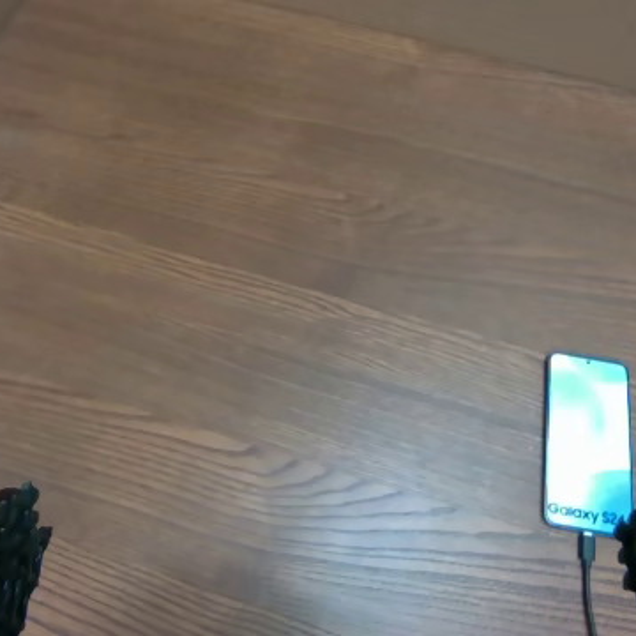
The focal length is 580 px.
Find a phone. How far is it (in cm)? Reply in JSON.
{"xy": [589, 474], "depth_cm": 50.2}
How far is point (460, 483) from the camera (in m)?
0.500
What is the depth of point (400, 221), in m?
0.605
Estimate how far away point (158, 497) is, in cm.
48.7
